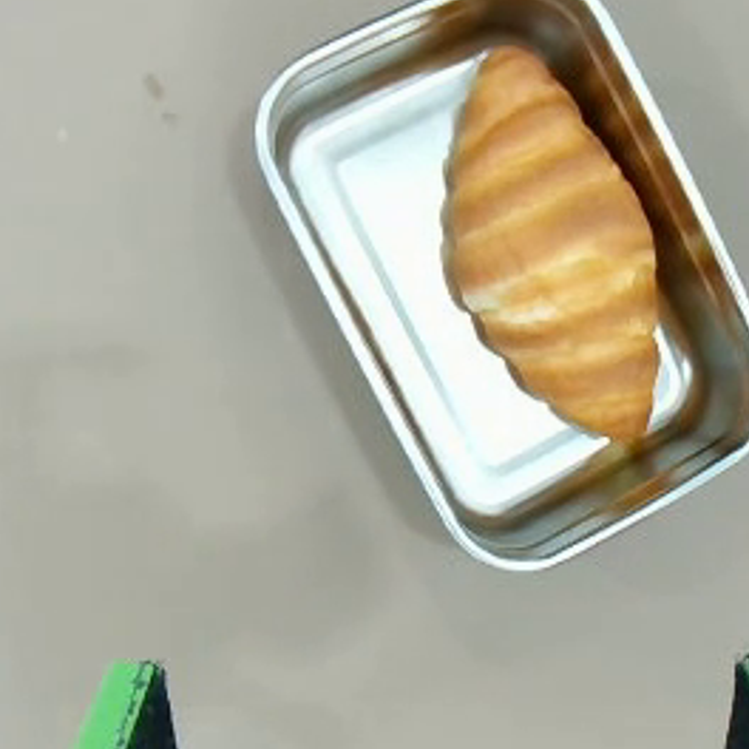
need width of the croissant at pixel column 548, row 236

approximately 2.8 inches

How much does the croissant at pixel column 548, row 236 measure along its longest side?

approximately 4.9 inches

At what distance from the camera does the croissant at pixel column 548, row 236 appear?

approximately 13.4 inches

